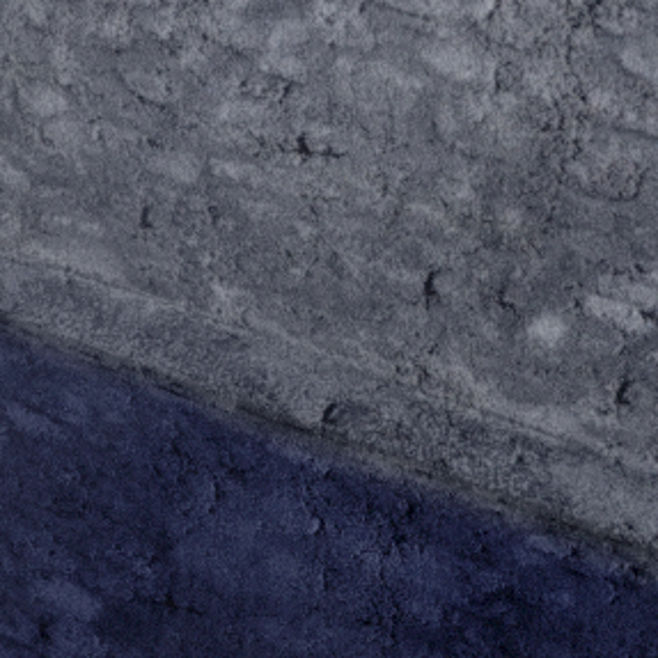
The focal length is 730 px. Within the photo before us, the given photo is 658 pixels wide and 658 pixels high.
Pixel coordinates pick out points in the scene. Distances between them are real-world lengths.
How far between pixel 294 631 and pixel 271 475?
54cm

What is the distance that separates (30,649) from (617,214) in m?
2.60

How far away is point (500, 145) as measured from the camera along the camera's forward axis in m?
2.11

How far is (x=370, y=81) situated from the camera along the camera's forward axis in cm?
223

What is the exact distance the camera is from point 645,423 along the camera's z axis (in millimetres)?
2022

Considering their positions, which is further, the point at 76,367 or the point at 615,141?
the point at 76,367

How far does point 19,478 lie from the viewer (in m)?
2.69

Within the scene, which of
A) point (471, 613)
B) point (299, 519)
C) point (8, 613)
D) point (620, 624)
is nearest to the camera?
point (620, 624)

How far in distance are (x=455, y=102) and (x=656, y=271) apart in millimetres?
741

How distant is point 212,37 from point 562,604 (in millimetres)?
1987

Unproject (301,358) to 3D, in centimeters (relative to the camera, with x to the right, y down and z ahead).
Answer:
(-8, 11, 239)

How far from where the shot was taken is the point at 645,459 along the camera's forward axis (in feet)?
6.66

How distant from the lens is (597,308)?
205cm

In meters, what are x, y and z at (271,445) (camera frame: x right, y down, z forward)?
(-0.17, 0.37, 2.29)

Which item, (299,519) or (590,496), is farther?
(299,519)

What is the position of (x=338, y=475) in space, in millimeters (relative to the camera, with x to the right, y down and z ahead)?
(35, 455, 2219)

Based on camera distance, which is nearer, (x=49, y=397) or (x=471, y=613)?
(x=471, y=613)

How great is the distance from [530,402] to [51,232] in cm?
172

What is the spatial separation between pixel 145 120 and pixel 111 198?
0.28m

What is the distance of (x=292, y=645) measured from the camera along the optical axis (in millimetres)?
2366

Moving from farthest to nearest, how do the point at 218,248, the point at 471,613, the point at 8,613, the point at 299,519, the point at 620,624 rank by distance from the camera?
the point at 8,613 > the point at 218,248 > the point at 299,519 > the point at 471,613 > the point at 620,624

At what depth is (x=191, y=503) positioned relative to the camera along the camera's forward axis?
2434mm

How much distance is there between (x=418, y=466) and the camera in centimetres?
214
